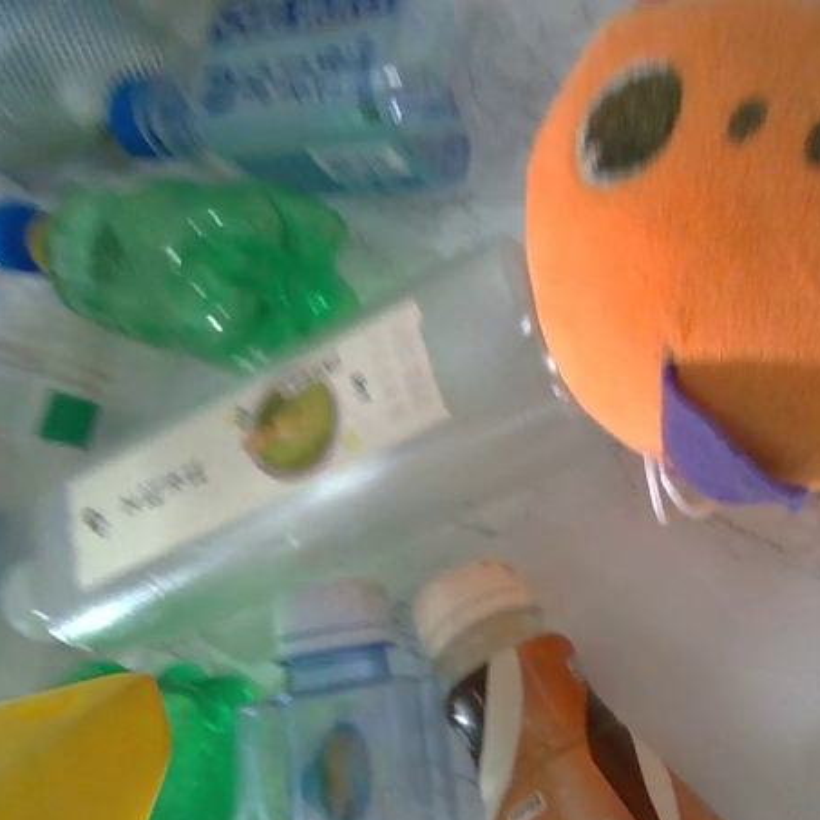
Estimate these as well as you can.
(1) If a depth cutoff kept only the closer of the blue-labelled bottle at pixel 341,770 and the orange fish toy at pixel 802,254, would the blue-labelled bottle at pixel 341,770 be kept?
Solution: no
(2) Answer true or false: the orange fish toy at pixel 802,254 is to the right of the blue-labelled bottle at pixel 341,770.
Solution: true
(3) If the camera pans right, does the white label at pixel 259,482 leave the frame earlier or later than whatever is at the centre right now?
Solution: earlier
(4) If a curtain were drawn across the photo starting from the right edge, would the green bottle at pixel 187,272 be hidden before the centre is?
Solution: no
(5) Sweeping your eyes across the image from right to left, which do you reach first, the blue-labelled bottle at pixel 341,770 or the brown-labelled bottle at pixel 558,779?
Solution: the brown-labelled bottle
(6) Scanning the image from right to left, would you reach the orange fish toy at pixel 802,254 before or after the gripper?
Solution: before
